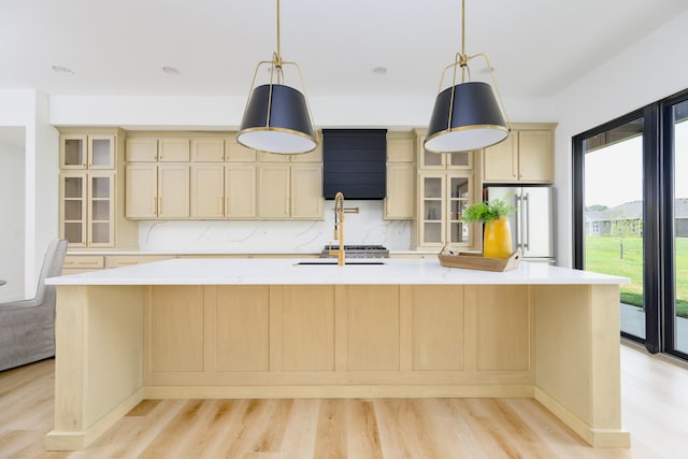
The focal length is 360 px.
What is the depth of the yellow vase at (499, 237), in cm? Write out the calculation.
Edge pixels: (500, 217), (500, 258)
Physical size ≈ 23.1 cm
Size in the image = 258 - 217 = 41 px
Depth = focal length · physical size / size in the image = 360 · 23.1 / 41 = 202.8 cm
